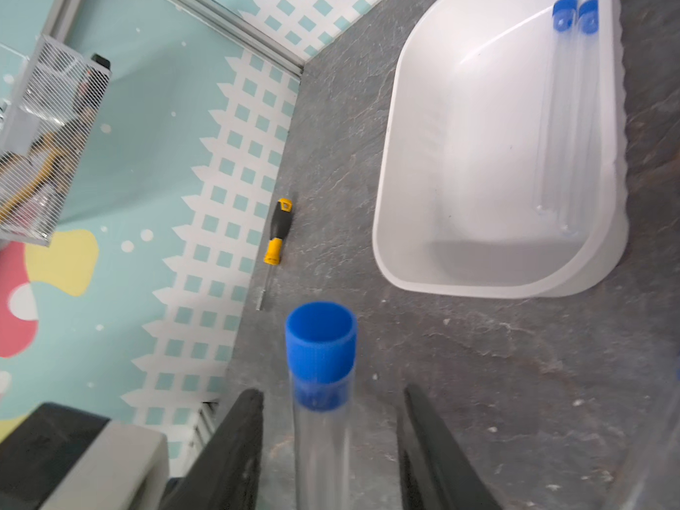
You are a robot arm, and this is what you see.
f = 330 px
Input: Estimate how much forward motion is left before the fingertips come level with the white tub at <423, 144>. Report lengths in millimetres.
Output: Around 258 millimetres forward.
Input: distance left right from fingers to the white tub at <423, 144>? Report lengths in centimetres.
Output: About 9.2 centimetres to the right, I think.
